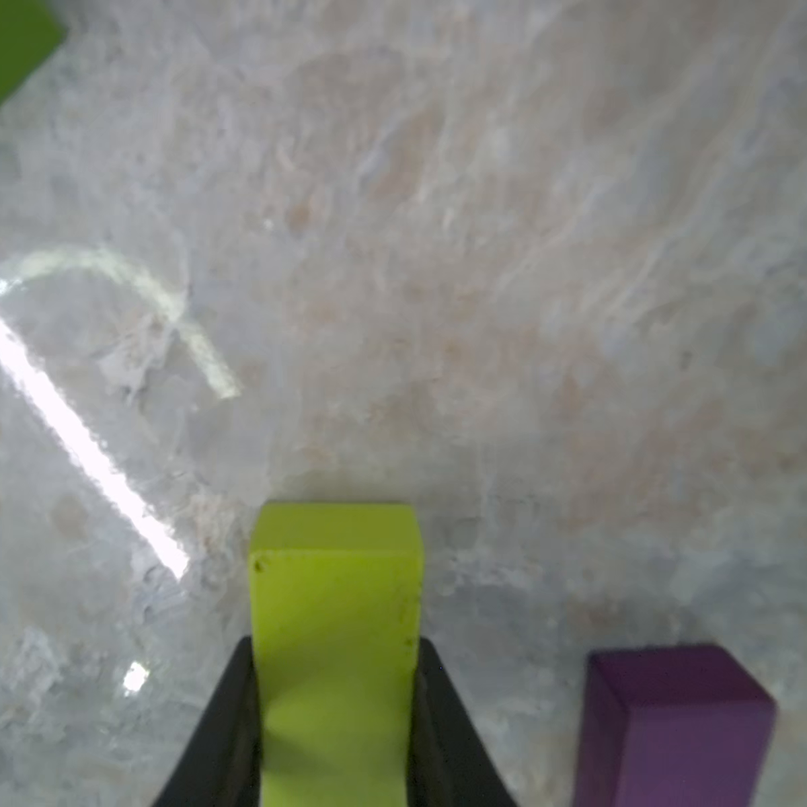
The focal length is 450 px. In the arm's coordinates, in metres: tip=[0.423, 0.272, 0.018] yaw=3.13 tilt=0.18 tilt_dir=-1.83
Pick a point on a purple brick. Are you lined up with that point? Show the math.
Purple brick: pixel (672, 726)
Spot straight below the gripper: (342, 661)
Gap right in the image ≈ 0.065 m
Gap up in the image ≈ -0.006 m
Image right, in the arm's axes = (cos(yaw), sin(yaw)) = (cos(3.13), sin(3.13)) = (-1.000, 0.012)
Image up, in the arm's axes = (-sin(yaw), cos(yaw)) = (-0.012, -1.000)
Move = gap right · image right + gap up · image up = 0.065 · (-1.000, 0.012) + (-0.006) · (-0.012, -1.000) = (-0.065, 0.007) m
New position = tip + move = (0.423, 0.272) + (-0.065, 0.007) = (0.358, 0.279) m
Length of the move = √((-0.065)² + 0.007²) = 0.065 m
Lined up (within 0.02 m)? 0.065 ≥ 0.02, so no
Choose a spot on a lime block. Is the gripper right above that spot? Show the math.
Lime block: pixel (338, 573)
Spot straight below the gripper: (342, 661)
Gap right in the image ≈ -0.001 m
Gap up in the image ≈ 0.029 m
Image right, in the arm's axes = (cos(yaw), sin(yaw)) = (cos(3.13), sin(3.13)) = (-1.000, 0.012)
Image up, in the arm's axes = (-sin(yaw), cos(yaw)) = (-0.012, -1.000)
Move = gap right · image right + gap up · image up = -0.001 · (-1.000, 0.012) + 0.029 · (-0.012, -1.000) = (0.001, -0.029) m
New position = tip + move = (0.423, 0.272) + (0.001, -0.029) = (0.424, 0.243) m
Length of the move = √(0.001² + (-0.029)²) = 0.029 m
Lined up (within 0.02 m)? 0.029 ≥ 0.02, so no
